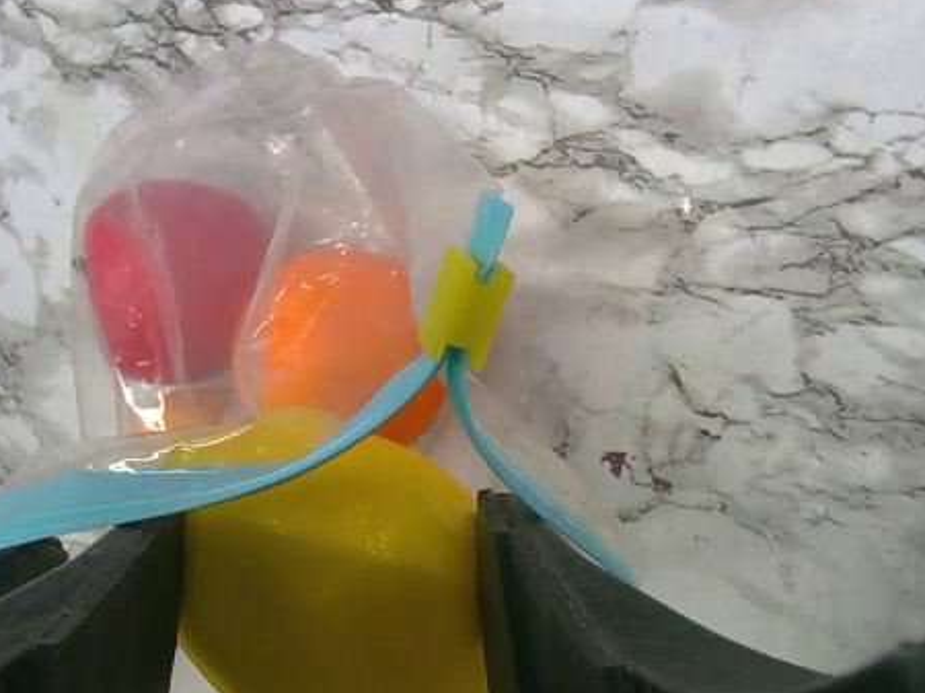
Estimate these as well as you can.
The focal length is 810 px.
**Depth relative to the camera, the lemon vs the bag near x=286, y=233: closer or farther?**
closer

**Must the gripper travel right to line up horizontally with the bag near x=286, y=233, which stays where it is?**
no

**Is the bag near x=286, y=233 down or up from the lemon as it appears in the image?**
up

